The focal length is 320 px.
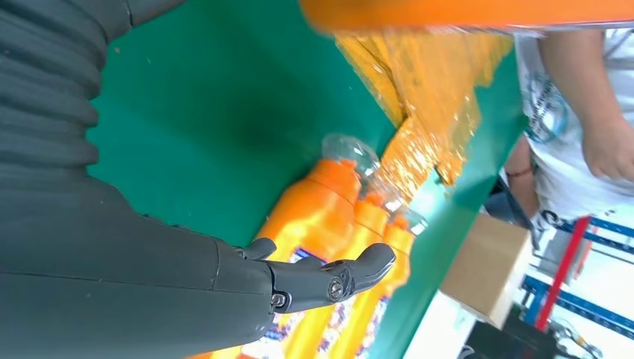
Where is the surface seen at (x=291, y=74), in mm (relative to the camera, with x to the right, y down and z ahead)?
(-21, -97, 285)

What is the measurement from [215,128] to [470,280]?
0.64m

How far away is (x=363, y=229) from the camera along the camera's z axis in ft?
1.10

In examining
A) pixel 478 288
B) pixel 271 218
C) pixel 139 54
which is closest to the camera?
pixel 139 54

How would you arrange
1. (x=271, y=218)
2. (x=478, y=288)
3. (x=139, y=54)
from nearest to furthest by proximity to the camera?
1. (x=139, y=54)
2. (x=271, y=218)
3. (x=478, y=288)

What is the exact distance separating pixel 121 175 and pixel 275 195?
13.4 cm

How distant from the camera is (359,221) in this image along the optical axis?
13.26 inches

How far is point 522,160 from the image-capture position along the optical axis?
804mm

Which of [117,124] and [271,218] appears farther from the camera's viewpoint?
[271,218]

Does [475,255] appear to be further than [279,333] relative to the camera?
Yes

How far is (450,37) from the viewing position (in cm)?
42.8

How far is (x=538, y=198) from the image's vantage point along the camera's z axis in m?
0.85

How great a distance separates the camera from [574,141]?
2.309ft

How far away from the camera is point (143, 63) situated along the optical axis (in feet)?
0.68

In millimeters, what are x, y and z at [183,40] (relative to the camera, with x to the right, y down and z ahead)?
(-90, -98, 218)

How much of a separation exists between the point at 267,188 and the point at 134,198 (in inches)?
4.45

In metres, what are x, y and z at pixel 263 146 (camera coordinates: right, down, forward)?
(-0.047, -0.033, 0.287)

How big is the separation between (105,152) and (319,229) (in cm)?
16.9

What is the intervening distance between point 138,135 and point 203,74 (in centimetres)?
6.3

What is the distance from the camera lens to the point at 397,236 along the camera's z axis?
391mm

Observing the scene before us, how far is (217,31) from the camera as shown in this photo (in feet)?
0.76

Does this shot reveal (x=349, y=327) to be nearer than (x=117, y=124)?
No

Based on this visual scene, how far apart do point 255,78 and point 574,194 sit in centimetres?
83.2
